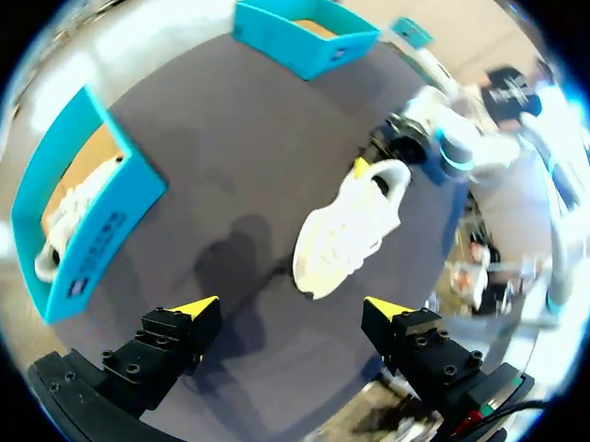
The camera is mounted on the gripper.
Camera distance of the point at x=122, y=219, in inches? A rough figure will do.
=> 9 in
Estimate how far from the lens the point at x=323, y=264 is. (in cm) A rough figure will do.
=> 29 cm
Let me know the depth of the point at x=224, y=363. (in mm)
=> 289 mm
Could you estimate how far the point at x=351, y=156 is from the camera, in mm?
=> 414 mm
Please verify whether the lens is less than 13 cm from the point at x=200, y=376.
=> no
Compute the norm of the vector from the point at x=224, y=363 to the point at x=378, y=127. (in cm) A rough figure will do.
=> 65 cm
